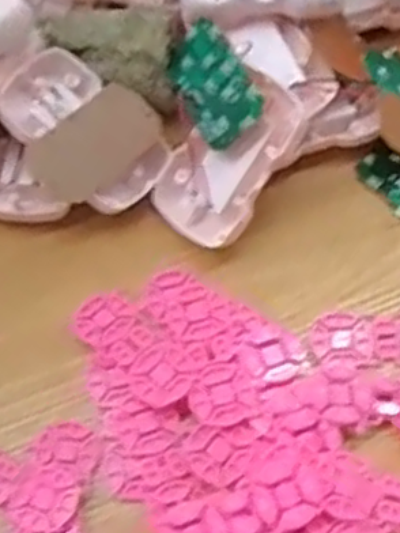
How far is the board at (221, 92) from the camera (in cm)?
45.9
